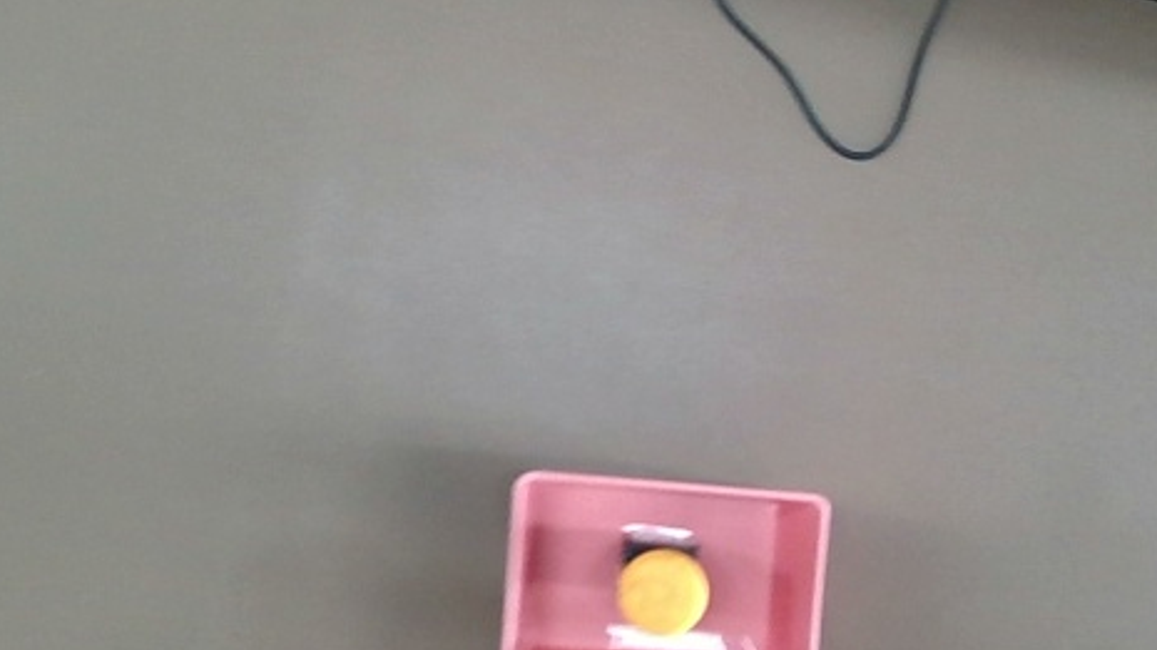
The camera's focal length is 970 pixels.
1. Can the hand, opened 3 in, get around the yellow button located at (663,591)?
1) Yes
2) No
1)
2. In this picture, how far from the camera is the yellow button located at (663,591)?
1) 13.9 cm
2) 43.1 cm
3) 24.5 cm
2)
